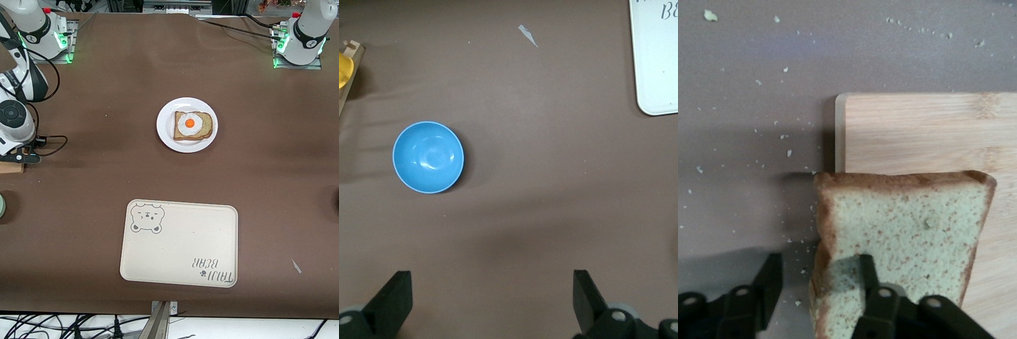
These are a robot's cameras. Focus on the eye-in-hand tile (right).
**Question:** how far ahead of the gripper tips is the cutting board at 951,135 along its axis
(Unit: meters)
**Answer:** 0.017 meters

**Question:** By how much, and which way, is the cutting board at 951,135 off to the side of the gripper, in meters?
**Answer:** right: 0.082 meters

